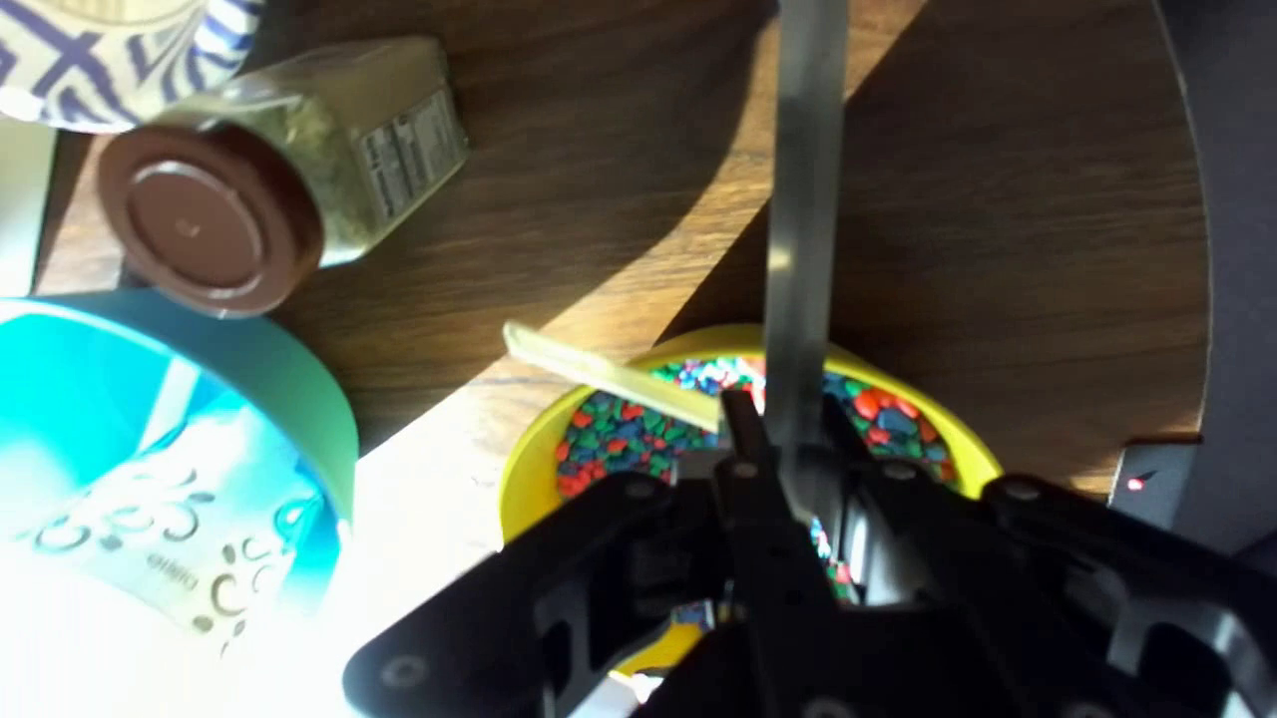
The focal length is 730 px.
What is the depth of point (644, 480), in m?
0.12
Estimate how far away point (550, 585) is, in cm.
9.7
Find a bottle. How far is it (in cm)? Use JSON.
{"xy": [259, 185], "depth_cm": 15.2}
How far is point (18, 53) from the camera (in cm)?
22.4
